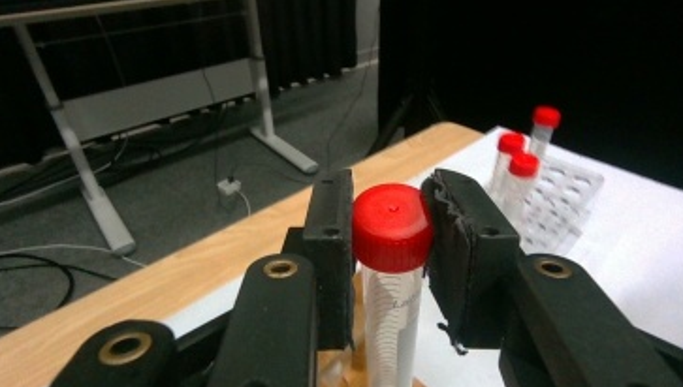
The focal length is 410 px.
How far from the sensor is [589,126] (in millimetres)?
1032

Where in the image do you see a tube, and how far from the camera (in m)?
[390,284], 0.091 m

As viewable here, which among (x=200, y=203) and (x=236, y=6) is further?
(x=236, y=6)

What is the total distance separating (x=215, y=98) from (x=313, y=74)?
0.915m

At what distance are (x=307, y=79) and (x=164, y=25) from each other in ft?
2.959

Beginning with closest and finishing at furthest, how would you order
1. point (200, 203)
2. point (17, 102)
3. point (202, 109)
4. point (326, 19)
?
point (200, 203) < point (17, 102) < point (202, 109) < point (326, 19)

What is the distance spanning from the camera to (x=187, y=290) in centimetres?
40.0

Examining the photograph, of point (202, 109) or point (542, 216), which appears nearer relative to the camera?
point (542, 216)

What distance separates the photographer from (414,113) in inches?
62.59

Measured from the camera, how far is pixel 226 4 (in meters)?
1.911

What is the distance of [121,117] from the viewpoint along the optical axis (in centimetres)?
151.4

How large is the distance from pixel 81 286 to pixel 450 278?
4.612ft

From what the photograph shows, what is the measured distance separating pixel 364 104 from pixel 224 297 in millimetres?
2001

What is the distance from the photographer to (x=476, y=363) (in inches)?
11.96

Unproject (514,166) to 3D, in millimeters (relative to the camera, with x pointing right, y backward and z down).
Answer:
(129, -301, -20)

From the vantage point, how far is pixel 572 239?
0.411m

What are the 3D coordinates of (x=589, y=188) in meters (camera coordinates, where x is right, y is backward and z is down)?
(0.227, -0.365, -0.004)

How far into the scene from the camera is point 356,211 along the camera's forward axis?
0.297ft
